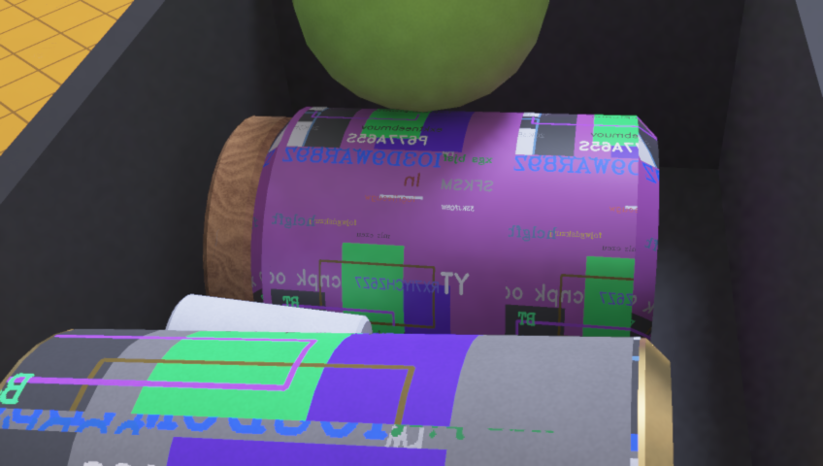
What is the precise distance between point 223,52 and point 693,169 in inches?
7.71

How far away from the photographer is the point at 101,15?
55.3 centimetres

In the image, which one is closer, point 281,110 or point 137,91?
point 137,91

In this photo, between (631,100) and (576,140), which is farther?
(631,100)

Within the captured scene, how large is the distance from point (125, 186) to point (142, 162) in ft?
0.04

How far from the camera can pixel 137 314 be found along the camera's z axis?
275mm

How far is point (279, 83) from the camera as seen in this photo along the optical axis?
15.29 inches

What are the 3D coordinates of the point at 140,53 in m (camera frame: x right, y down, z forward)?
(-0.078, -0.051, 0.269)

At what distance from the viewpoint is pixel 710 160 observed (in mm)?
385

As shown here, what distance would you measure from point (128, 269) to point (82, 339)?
89 millimetres

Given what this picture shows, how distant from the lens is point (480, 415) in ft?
0.48

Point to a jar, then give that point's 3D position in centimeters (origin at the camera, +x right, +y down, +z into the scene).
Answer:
(441, 220), at (0.8, -0.3, 25.6)

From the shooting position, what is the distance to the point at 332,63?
0.27 meters

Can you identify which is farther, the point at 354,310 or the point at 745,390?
the point at 745,390

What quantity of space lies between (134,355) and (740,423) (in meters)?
0.20

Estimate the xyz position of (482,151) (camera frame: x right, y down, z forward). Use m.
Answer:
(0.020, -0.023, 0.263)

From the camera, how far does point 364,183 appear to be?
263 millimetres

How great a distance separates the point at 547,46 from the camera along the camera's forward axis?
36.4cm
